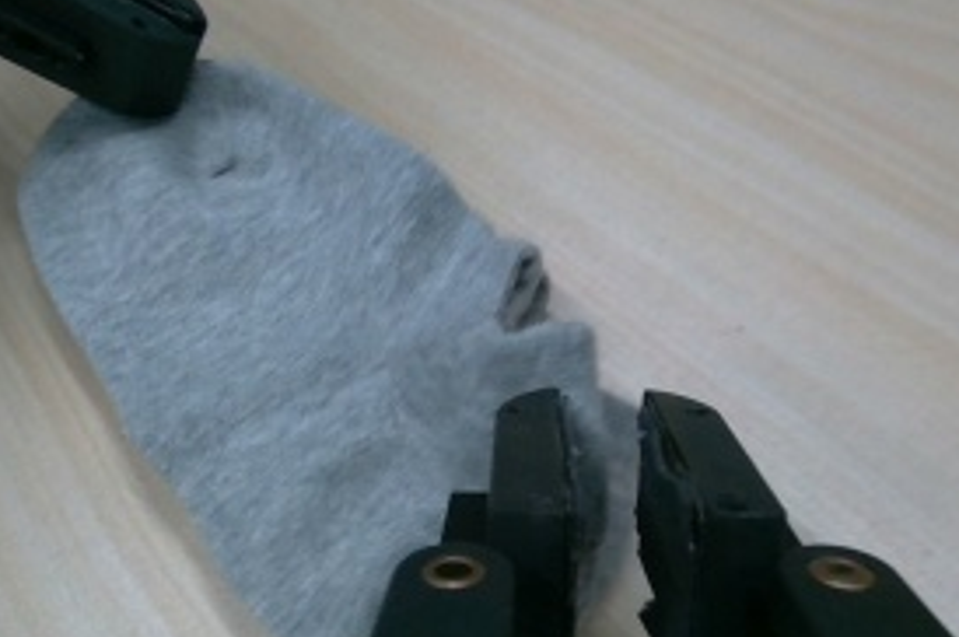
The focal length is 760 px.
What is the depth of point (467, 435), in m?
0.113
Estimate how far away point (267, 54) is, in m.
0.216
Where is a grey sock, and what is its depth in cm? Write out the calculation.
Location: (302, 309)
Endpoints: (135, 439), (496, 238)
Size in the image = √((496 − 135)² + (439 − 238)²) = 413 px
Real size ≈ 8.0 cm
Depth = focal length × real size ÷ size in the image = 760 × 8.0 ÷ 413 = 14.7 cm
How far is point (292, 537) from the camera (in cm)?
11.7
